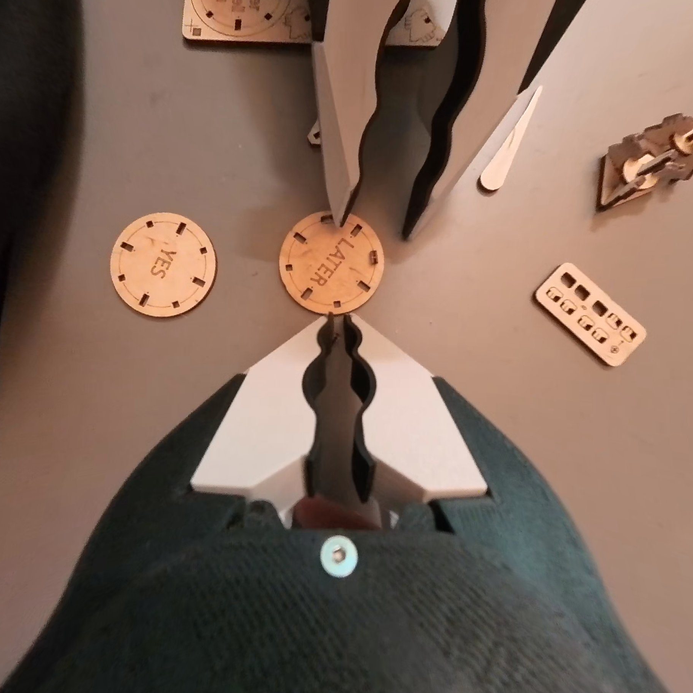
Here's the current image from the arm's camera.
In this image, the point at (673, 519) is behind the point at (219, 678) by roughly 11.5 centimetres.
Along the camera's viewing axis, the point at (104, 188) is 15.6 centimetres out.
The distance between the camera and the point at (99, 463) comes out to 15.2 centimetres.
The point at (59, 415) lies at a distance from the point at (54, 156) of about 13.4 centimetres.
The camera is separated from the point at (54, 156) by 15.6 centimetres.
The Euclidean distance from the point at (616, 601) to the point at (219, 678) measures 20.2 centimetres.
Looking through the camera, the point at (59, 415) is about 15.2 centimetres away.
